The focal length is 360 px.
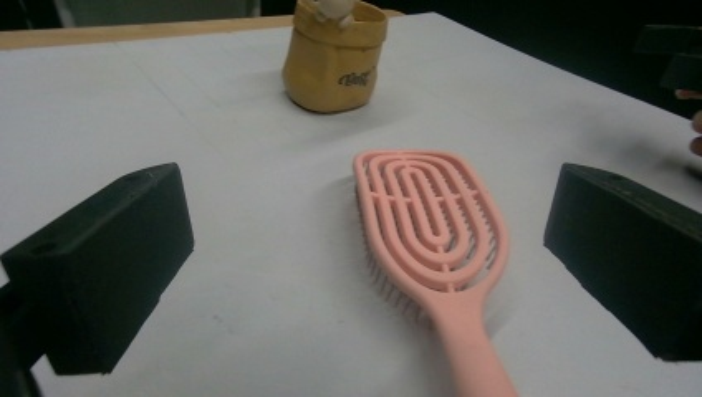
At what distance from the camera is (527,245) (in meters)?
0.235

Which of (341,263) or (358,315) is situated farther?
(341,263)

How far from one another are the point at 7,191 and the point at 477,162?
310mm

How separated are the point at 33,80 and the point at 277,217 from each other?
0.233m

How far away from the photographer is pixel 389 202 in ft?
0.639

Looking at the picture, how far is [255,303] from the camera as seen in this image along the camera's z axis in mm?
169

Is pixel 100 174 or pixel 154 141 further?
pixel 154 141

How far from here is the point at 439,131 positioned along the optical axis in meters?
0.328

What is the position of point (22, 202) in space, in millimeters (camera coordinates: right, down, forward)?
(-173, 2, 187)

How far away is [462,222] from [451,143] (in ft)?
0.480

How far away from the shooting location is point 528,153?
0.328m

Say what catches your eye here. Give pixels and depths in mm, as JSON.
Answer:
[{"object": "brush", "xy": [431, 224], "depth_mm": 190}]

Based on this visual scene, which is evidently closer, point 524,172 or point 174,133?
point 174,133

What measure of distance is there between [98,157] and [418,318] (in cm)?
21.4

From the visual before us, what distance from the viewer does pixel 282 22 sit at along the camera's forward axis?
50.7cm

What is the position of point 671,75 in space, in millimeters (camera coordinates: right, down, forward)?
(233, -91, 261)

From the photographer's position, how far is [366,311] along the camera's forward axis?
0.177 m

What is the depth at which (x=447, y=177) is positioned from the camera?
217 millimetres
